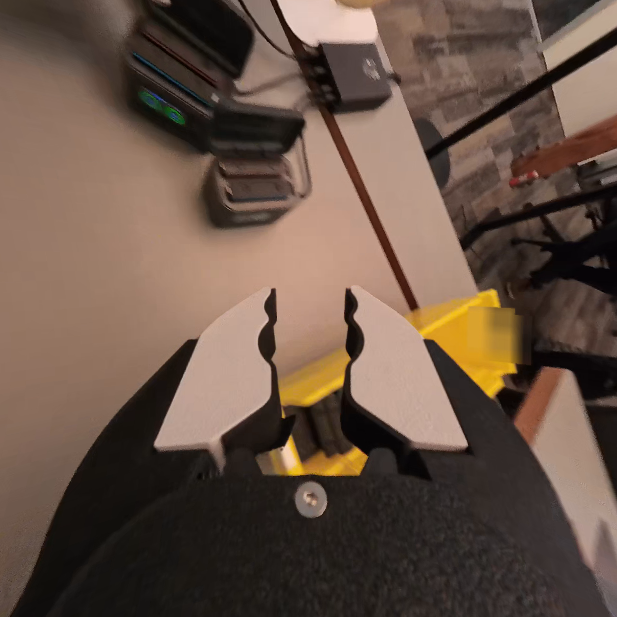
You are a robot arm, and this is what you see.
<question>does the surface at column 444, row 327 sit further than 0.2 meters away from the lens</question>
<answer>yes</answer>
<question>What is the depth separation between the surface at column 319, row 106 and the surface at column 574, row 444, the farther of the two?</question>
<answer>approx. 0.088 meters</answer>
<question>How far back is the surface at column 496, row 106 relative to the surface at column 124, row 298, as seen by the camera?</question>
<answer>approx. 0.890 meters</answer>
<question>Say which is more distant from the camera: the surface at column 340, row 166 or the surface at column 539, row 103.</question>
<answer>the surface at column 539, row 103</answer>
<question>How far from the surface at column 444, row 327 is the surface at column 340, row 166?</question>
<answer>approx. 0.259 meters</answer>
